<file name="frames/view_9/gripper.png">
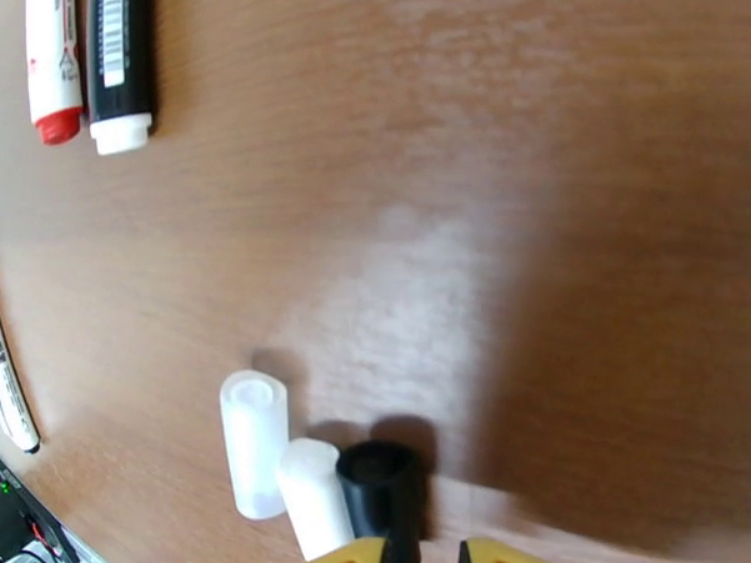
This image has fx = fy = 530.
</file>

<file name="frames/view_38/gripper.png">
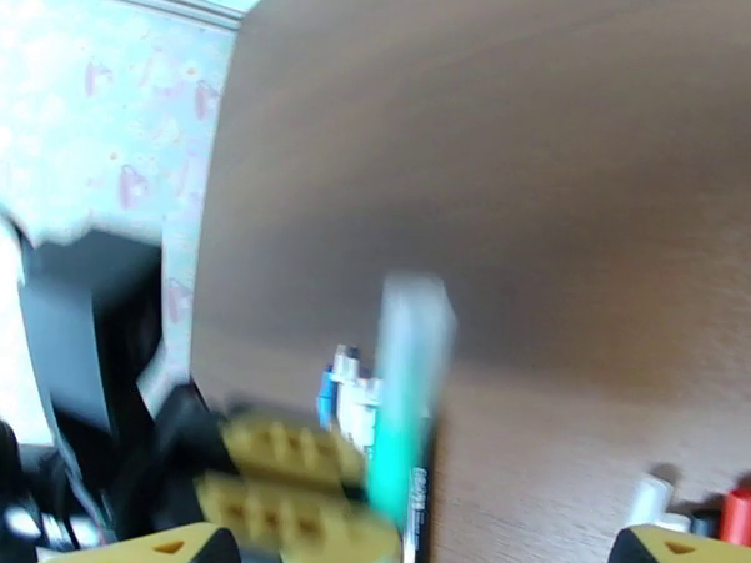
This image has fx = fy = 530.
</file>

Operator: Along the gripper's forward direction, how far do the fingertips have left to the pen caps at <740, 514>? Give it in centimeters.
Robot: approximately 4.9 cm
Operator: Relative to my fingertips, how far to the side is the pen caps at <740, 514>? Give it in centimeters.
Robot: right: 11.8 cm
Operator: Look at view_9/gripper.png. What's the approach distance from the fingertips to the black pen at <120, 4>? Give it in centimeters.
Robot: approximately 4.7 cm
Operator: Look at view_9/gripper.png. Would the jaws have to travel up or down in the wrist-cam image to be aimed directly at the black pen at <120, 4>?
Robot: up
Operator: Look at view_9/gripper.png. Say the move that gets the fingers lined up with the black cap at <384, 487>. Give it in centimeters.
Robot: left: 1.3 cm / up: 0.6 cm
